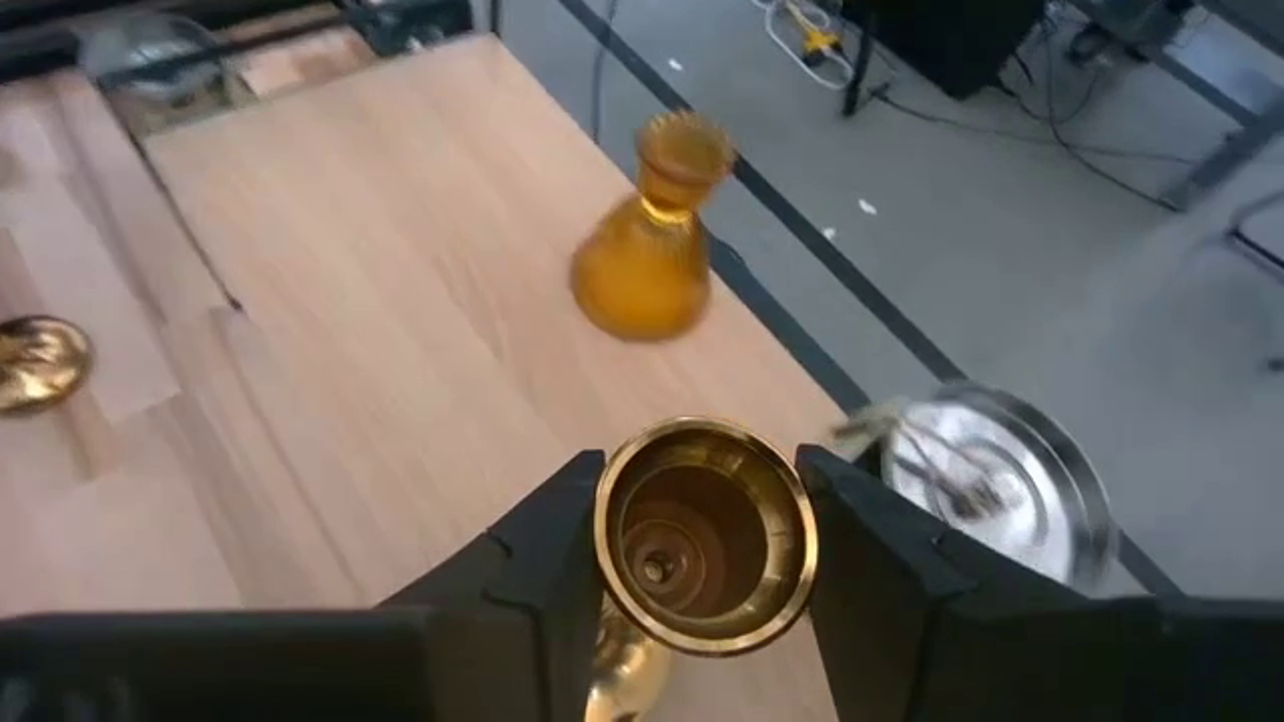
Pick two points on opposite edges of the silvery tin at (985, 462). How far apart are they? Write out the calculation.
Real span ≈ 7.4 cm
Edges: (903, 418), (1117, 532)
Apparent span = sqrt((1117 - 903)^2 + (532 - 418)^2) = 242 px
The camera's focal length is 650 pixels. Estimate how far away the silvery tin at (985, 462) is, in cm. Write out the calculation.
Distance from the camera = focal length * real span / apparent span = 650 * 7.4 / 242 = 19.9 cm
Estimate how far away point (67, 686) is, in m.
0.036
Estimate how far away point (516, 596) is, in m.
0.059
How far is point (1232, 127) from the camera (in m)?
2.278
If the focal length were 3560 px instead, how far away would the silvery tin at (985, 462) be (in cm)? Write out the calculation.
Distance from the camera = focal length * real span / apparent span = 3560 * 7.4 / 242 = 108.9 cm
